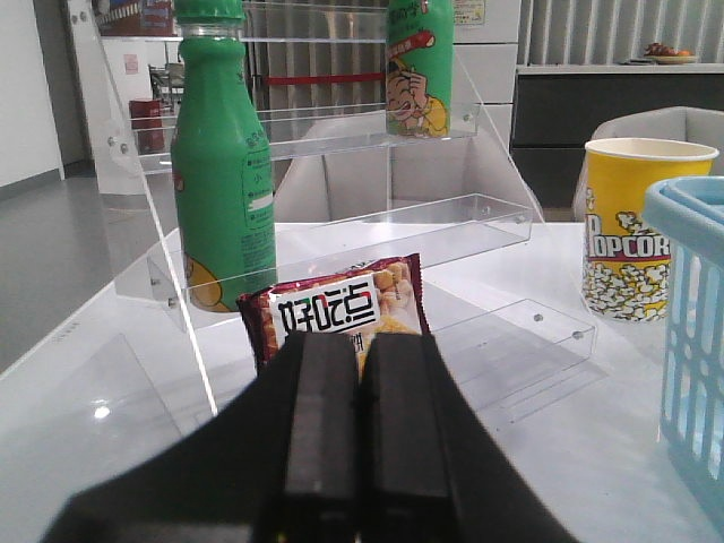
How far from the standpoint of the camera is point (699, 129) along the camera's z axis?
107.2 cm

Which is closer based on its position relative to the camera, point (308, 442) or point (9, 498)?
point (308, 442)

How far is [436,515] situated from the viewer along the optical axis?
0.068m

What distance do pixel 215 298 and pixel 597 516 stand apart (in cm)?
27.8

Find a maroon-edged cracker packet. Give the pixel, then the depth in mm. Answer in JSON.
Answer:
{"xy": [339, 311], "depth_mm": 373}

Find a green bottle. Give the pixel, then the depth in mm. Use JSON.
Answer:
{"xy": [221, 171], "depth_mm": 353}

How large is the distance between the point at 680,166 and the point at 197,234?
427 millimetres

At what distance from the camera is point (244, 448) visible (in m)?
0.074

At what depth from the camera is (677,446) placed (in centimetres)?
37.6

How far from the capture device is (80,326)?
0.591 meters

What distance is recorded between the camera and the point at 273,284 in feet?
1.264

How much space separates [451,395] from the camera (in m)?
0.092

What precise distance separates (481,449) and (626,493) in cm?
34.4

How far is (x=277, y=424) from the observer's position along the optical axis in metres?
0.081

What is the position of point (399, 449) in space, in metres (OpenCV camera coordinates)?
(0.005, 0.028, 0.076)

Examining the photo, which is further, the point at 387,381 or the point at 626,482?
the point at 626,482

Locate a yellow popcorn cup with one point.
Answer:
(634, 225)

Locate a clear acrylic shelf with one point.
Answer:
(339, 146)

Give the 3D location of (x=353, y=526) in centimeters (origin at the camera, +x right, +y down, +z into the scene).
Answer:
(-0.1, 3.5, 7.0)

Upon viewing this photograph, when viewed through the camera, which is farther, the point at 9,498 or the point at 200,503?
the point at 9,498

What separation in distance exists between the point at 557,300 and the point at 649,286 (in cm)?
10.4
